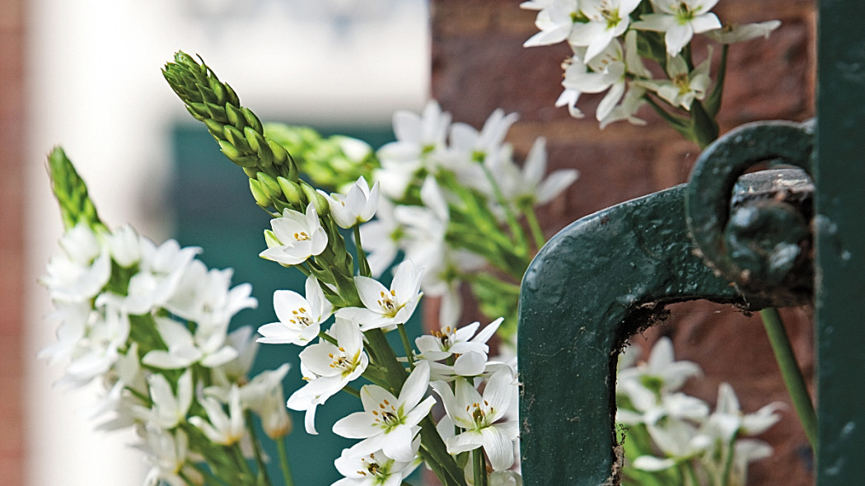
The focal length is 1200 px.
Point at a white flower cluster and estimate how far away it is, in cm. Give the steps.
Location: (401, 403)
Edges: (274, 307), (513, 445)
Span in pixels = sqrt((513 - 274)**2 + (445 - 307)**2) = 276 px
Actual span ~ 8.3 cm
Distance = focal length * actual span / span in pixels = 1200 * 8.3 / 276 = 36.1 cm
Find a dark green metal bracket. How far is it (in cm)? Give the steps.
Location: (647, 278)
Edges: (521, 447), (809, 128)
Span in pixels = sqrt((809 - 521)**2 + (447 - 128)**2) = 430 px
Actual span ~ 12.2 cm
Distance = focal length * actual span / span in pixels = 1200 * 12.2 / 430 = 34.0 cm
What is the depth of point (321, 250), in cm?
34.5
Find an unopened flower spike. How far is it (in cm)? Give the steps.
Location: (226, 119)
Edges: (171, 63), (291, 179)
Span in pixels = sqrt((291 - 171)**2 + (179 - 63)**2) = 167 px
Actual span ~ 5.0 cm
Distance = focal length * actual span / span in pixels = 1200 * 5.0 / 167 = 35.9 cm
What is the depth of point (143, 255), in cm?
49.9
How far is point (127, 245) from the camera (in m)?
0.494
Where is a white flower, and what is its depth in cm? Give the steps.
Location: (329, 368)
Edges: (304, 423), (356, 325)
Span in pixels = sqrt((356 - 304)**2 + (423 - 325)**2) = 111 px
Actual span ~ 3.3 cm
Distance = focal length * actual span / span in pixels = 1200 * 3.3 / 111 = 35.7 cm
